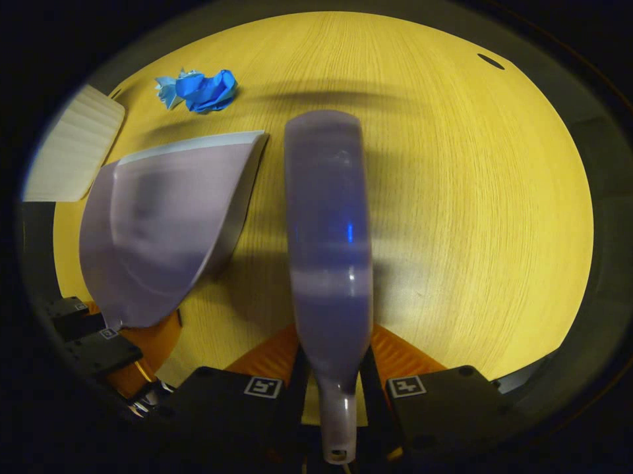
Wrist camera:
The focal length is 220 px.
(1) Distance of the dustpan @ (160, 223) relative to the broom @ (328, 237)? Measure in cm.
Solution: Approx. 16.2 cm.
(2) Depth estimate for the broom @ (328, 237), please. Measure in cm.
Solution: Approx. 8.4 cm.
(3) How far does the camera sit from the dustpan @ (160, 223)? Measure in cm.
Solution: Approx. 15.2 cm.
(4) How far away does pixel (440, 318) sit from the point where this was shot? Measure in cm.
Solution: Approx. 12.4 cm.
(5) How far is pixel (484, 248) from me, looking through this camera? Measure in cm.
Solution: Approx. 12.0 cm.
(6) If you measured straight from pixel (509, 276) to pixel (484, 248) with a ruler, what would you get? Measure in cm.
Solution: Approx. 4.4 cm.
(7) Under 30 cm from the camera, pixel (214, 174)? Write 1 for yes and 0 for no.
Solution: 1
(8) Is pixel (292, 159) farther from the camera than pixel (403, 134)? Write 1 for yes and 0 for no.
Solution: 0
